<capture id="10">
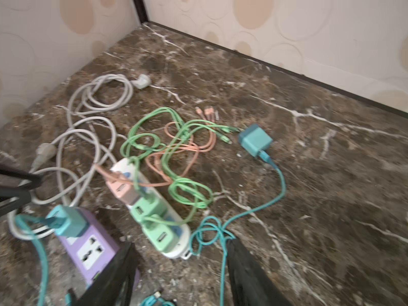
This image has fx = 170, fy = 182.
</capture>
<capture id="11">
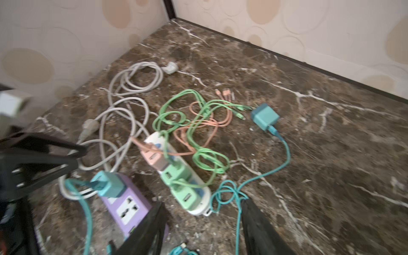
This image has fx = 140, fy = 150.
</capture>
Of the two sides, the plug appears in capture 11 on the left.
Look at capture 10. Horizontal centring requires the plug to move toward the right.
